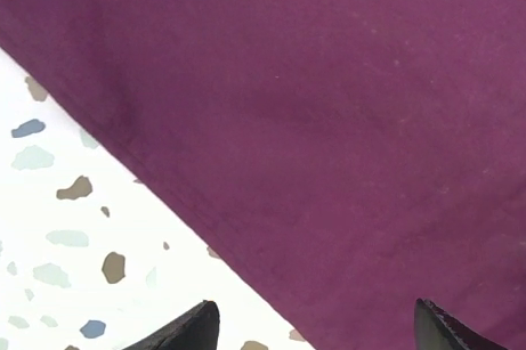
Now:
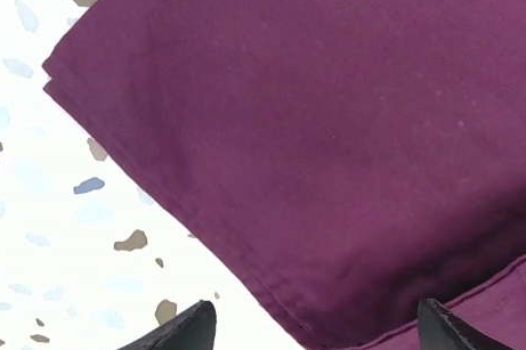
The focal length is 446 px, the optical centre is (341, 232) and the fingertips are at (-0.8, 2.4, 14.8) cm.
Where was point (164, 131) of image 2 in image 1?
[109, 71]
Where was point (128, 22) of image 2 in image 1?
out of view
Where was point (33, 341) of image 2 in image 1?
out of view
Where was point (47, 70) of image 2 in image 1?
out of view
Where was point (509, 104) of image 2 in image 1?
[440, 43]
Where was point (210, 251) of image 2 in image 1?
[159, 198]
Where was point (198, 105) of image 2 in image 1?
[142, 44]
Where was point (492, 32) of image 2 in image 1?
out of view
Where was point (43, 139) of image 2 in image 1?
out of view
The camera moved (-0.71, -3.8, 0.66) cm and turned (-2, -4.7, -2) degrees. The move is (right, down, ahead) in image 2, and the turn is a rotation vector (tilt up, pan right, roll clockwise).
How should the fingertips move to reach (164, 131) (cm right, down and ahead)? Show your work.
In image 1: (109, 71)
Lens distortion: small
With the camera's turn undone = (109, 71) rotated by (2, 4.7, 2) degrees = (157, 52)
Shift in y = 52 - 131 = -79 px
Pixels from centre = 52 - 232 = -180 px
Depth = (focal length × move down - pixels from centre × move ahead) / shift = (446 × (-3.8) - (-180) × 0.66) / (-79) = (-1694.8 - (-118.8)) / (-79) = -1576 / (-79) = 19.9 cm
Right of the camera = (x - centre x) × depth / focal length = (164 - 341) × 19.9 / 446 = -7.9 cm
Down from the camera = (y - centre y) × depth / focal length = (131 - 232) × 19.9 / 446 = -4.5 cm
From the fingertips = (right, down, depth) - fingertips = (-7.9, -4.5, 19.9) - (-0.8, 2.4, 14.8) = (-7.1, -6.9, 5.1) cm
Between the fingers? no
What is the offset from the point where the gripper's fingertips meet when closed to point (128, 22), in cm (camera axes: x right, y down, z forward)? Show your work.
In image 1: out of view, so can't triangulate
Estimated depth ≈ 17.6 cm
Right of the camera = (x - centre x) × depth / focal length = (128 - 341) × 17.6 / 446 = -8.4 cm
Down from the camera = (y - centre y) × depth / focal length = (22 - 232) × 17.6 / 446 = -8.3 cm
From the fingertips = (right, down, depth) - fingertips = (-8.4, -8.3, 17.6) - (-0.8, 2.4, 14.8) = (-7.6, -10.7, 2.8) cm
Between the fingers? no
